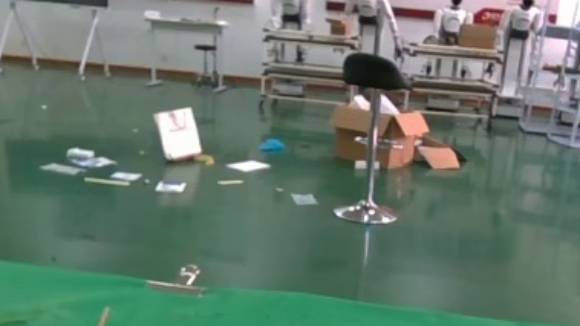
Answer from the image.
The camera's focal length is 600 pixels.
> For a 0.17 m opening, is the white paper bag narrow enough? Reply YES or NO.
NO
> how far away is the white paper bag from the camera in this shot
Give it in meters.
4.117
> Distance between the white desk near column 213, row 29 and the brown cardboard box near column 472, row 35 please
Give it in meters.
2.553
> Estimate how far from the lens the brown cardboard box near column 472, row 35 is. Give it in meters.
5.857
